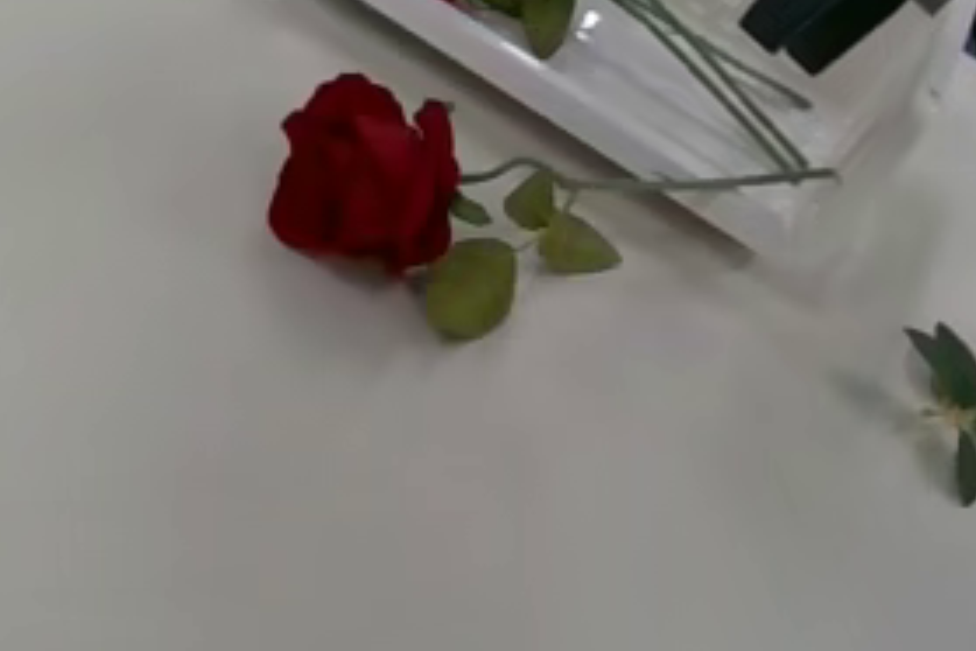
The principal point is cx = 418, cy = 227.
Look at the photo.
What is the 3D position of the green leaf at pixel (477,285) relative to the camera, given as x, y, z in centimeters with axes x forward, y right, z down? (61.4, 2.6, 2.5)
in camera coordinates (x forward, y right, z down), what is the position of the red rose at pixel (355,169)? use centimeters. (58.4, -2.7, -2.5)
